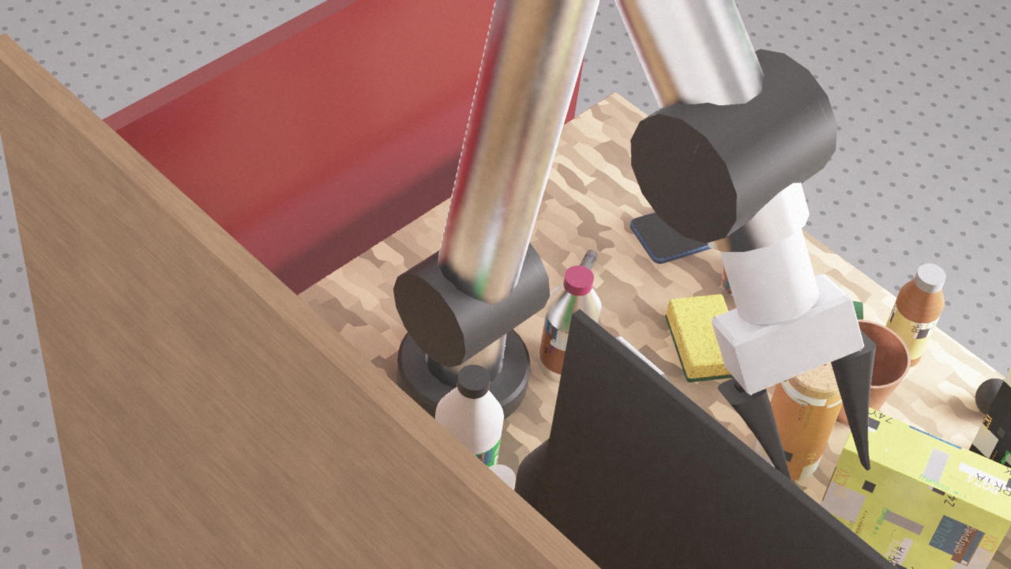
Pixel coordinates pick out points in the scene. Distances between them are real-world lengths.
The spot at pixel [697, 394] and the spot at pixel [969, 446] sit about 1 foot from each other.
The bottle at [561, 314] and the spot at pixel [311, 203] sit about 1 foot from each other.
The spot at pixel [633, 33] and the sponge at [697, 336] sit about 2 feet from each other.
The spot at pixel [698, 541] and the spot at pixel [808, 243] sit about 3 feet from each other.
